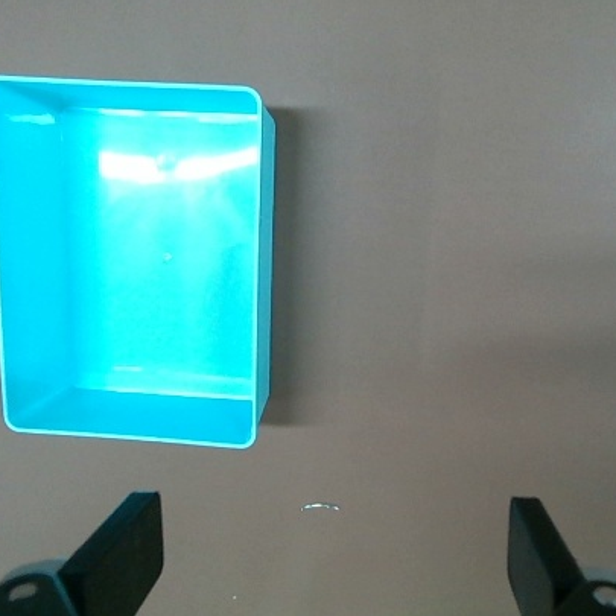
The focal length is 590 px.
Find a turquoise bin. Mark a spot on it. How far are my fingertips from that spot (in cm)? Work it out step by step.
Where the fingertips would meet: at (337, 530), depth ≈ 16.4 cm
Turquoise bin: at (134, 187), depth ≈ 60.5 cm
Forward = object depth − fingertip depth = 60.5 − 16.4 = 44.1 cm
Right of the fingertips ≈ -23.7 cm
Down from the fingertips ≈ -18.6 cm
Total distance = √(forward² + right² + down²) = √(44.1² + (-23.7)² + (-18.6)²) = 53.4 cm
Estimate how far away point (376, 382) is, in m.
0.635
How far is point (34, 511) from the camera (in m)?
0.679
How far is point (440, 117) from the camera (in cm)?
58.1
